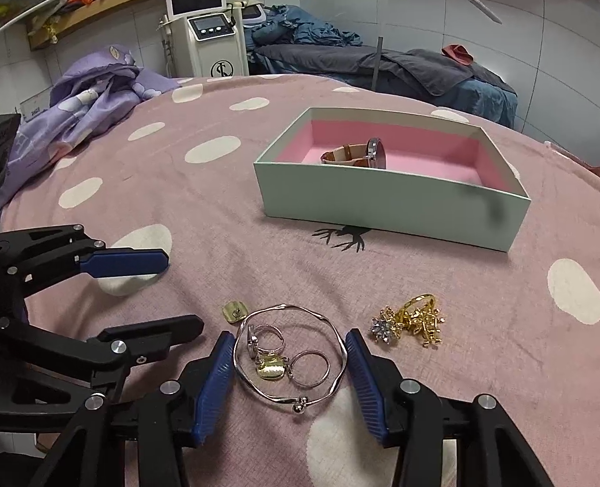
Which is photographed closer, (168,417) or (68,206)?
(168,417)

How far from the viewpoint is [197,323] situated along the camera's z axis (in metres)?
0.124

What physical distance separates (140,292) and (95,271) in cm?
3.5

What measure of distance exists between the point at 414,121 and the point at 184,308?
0.279m

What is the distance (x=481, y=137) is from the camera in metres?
0.224

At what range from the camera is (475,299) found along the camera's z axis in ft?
0.451

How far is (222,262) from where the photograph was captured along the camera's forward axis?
0.174 meters

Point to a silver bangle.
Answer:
(299,405)

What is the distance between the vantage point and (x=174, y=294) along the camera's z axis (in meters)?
0.153

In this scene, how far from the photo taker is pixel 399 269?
0.529ft

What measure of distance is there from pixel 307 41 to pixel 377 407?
1.974 m

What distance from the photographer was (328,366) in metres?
0.118

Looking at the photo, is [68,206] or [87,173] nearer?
[68,206]

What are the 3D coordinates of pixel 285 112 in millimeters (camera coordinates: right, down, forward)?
(-21, -203, 387)

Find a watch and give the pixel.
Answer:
(358, 153)

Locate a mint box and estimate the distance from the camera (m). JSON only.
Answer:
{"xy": [389, 203], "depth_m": 0.173}

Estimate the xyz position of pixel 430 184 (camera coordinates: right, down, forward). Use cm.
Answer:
(8.1, -3.8, 15.3)

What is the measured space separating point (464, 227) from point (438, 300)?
6.0 cm

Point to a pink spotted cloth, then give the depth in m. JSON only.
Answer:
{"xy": [248, 243], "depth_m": 0.188}

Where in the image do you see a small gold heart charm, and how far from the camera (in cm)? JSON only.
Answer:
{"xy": [271, 369], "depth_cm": 11.9}

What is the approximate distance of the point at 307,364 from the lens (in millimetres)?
121

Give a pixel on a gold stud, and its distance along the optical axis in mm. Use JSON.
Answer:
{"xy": [233, 311], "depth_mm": 146}
